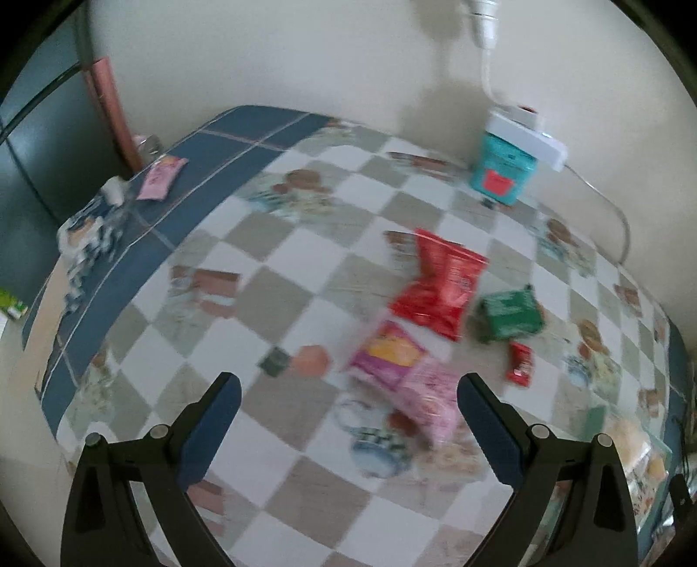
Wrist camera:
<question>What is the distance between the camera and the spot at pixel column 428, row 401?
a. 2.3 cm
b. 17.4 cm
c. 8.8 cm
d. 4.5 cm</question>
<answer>b</answer>
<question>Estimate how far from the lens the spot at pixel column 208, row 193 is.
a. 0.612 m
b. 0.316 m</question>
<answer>b</answer>
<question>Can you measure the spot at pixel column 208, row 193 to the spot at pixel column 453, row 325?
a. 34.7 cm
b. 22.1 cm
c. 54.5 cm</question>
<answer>a</answer>
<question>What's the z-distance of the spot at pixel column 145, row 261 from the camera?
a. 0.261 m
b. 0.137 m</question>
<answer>a</answer>
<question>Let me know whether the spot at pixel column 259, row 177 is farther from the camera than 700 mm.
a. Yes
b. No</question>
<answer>b</answer>
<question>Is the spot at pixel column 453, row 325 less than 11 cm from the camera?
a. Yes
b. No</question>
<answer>b</answer>
